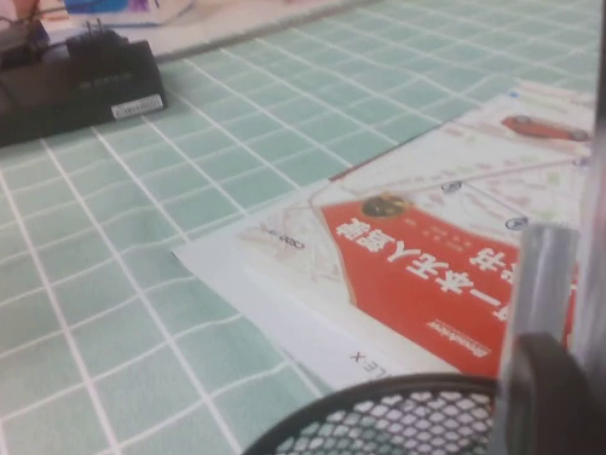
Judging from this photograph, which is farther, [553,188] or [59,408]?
[553,188]

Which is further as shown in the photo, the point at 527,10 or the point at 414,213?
the point at 527,10

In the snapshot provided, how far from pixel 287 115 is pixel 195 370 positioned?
0.281 m

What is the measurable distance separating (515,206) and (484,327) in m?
0.101

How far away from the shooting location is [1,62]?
61.9 cm

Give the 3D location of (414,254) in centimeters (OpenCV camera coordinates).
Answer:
(5.3, 1.3, 34.7)

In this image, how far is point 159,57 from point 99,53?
80 mm

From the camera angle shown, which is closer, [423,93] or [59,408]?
[59,408]

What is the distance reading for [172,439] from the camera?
280mm

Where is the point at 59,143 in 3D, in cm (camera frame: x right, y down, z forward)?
(-18.4, -6.4, 56.6)

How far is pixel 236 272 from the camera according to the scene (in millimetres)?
370

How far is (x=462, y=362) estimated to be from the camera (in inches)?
11.03

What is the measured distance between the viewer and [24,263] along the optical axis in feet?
1.347

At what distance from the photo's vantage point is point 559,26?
0.654 meters

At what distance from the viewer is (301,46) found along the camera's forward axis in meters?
0.710

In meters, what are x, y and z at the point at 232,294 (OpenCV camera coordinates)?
(-0.034, 0.033, 0.356)

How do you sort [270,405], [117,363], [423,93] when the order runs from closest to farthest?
[270,405] < [117,363] < [423,93]

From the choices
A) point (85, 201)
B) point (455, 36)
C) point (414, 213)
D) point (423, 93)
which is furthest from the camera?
point (455, 36)

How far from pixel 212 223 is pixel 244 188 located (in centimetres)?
4.3

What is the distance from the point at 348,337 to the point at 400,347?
0.026 meters

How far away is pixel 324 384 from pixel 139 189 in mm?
230

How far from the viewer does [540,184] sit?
0.390 meters

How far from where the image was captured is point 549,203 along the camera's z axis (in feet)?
1.220
